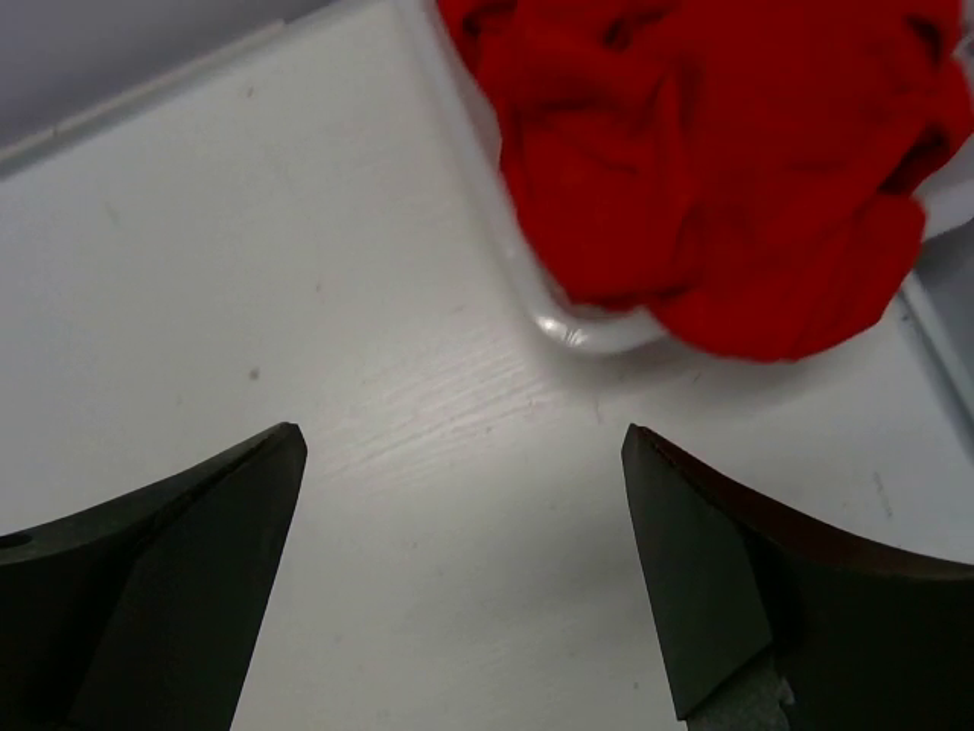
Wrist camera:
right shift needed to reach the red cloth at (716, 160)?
Yes
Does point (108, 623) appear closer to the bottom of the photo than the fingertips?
Yes.
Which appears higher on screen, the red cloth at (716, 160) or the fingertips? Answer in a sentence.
The red cloth at (716, 160) is higher in the photo.
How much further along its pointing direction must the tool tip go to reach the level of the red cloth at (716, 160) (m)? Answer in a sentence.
Only counting the approach direction, the red cloth at (716, 160) is forward of the fingertip plane by 0.122 metres.
